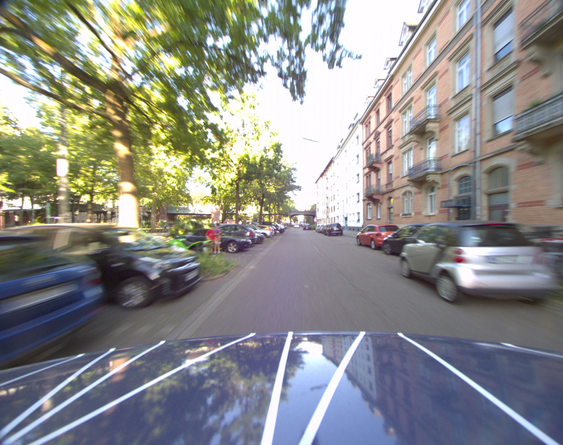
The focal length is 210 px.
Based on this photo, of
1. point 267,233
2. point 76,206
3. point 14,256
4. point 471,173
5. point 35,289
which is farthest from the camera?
point 76,206

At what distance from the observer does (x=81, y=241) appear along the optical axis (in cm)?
397

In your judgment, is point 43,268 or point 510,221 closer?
point 43,268

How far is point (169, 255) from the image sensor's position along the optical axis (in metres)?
4.90

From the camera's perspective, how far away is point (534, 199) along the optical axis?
8.35 meters

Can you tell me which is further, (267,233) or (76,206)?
(76,206)

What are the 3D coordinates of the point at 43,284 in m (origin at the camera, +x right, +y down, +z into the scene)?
(-2.37, 0.62, 2.24)

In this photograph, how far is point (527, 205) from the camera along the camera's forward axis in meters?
8.61

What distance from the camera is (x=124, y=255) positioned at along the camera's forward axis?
14.1 feet

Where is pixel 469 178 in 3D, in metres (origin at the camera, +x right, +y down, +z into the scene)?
(10.93, -2.54, 11.88)

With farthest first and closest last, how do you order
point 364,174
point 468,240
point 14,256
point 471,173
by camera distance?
point 364,174 → point 471,173 → point 468,240 → point 14,256

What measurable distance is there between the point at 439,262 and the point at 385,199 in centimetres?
2066

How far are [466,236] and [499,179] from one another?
1086 cm

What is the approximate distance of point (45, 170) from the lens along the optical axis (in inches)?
510

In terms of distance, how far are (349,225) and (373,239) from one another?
27.0 meters

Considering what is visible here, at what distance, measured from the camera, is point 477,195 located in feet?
36.5

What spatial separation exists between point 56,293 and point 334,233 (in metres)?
25.2

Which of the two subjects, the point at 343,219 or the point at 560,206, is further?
the point at 343,219

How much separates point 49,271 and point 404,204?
2171cm

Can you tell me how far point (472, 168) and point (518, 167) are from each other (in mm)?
2482

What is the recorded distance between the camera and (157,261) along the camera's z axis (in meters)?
4.23

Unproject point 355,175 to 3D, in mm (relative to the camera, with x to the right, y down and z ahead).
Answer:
(11916, -7502, 33589)

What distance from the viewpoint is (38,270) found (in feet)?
7.83
